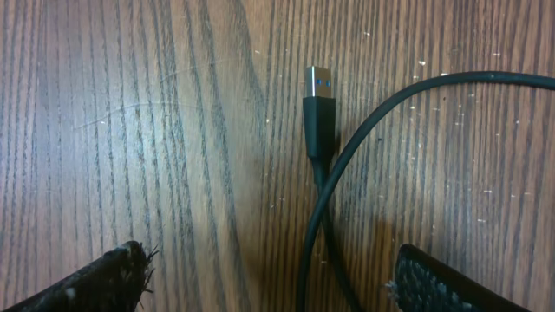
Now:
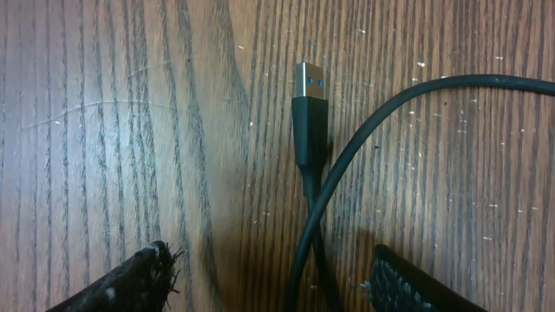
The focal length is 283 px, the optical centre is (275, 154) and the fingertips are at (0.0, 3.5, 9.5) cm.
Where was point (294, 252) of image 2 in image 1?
[306, 232]
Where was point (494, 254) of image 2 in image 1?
[487, 234]
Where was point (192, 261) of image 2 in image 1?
[218, 239]
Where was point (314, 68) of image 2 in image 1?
[322, 70]
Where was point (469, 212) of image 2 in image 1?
[465, 197]
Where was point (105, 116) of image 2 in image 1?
[142, 116]
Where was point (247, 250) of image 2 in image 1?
[266, 230]
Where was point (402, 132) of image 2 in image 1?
[404, 125]
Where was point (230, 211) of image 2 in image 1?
[250, 197]
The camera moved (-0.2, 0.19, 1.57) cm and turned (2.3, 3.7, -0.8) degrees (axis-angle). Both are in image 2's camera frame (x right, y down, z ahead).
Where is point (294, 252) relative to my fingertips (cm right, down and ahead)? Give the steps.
In image 1: (306, 232)
Lens distortion: small
Without the rotation = (306, 232) rotated by (-2.3, -3.7, 0.8) degrees = (287, 244)
Disparity in y = 244 − 252 = -8 px, too small to triangulate
Estimated depth ≈ 11.1 cm
Right of the camera = (x − centre x) × depth / focal length = (294 − 275) × 11.1 / 283 = 0.7 cm
Down from the camera = (y − centre y) × depth / focal length = (252 − 154) × 11.1 / 283 = 3.8 cm
From the fingertips = (right, down, depth) − fingertips = (0.7, 3.8, 11.1) − (0.0, 3.5, 9.5) = (0.7, 0.3, 1.6) cm
Between the fingers? maybe
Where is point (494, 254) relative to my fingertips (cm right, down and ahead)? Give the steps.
In image 1: (487, 234)
Lens distortion: small
Without the rotation = (487, 234) rotated by (-2.3, -3.7, 0.8) degrees = (461, 245)
Disparity in x = 461 − 494 = -33 px
Pixels from centre = 461 − 275 = 186 px
Depth = (focal length × move right − pixels from centre × move ahead) / disparity = (283 × (-0.2) − 186 × 1.57) / (-33) = (-56.6 − 292.02) / (-33) = -348.62 / (-33) = 10.6 cm
Right of the camera ≈ 8.4 cm
Down from the camera ≈ 3.8 cm
From the fingertips = (right, down, depth) − fingertips = (8.4, 3.8, 10.6) − (0.0, 3.5, 9.5) = (8.4, 0.3, 1.1) cm
Between the fingers? no
